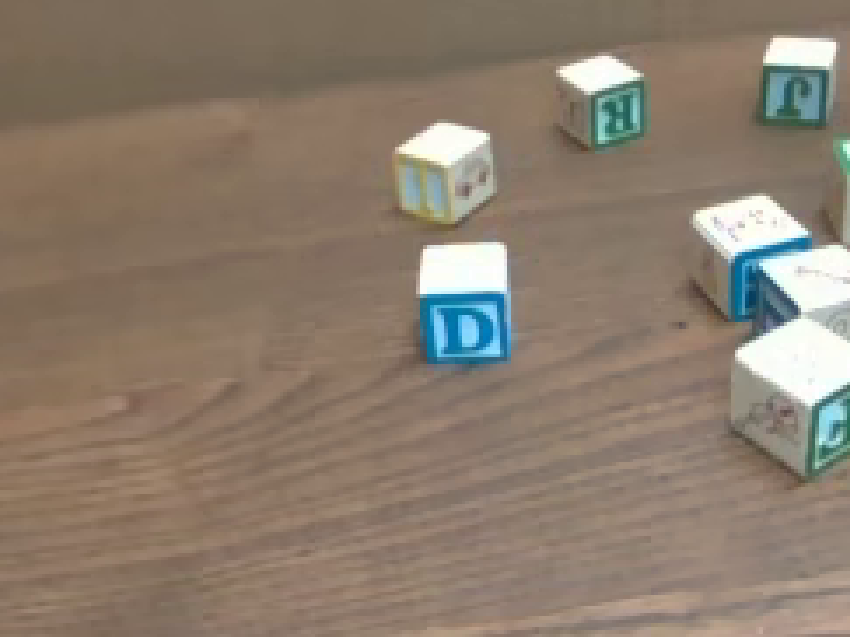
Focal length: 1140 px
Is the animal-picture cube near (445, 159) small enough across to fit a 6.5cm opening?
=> yes
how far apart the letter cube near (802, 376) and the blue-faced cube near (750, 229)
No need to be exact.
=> approximately 8cm
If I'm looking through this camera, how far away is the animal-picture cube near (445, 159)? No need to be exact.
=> approximately 46cm
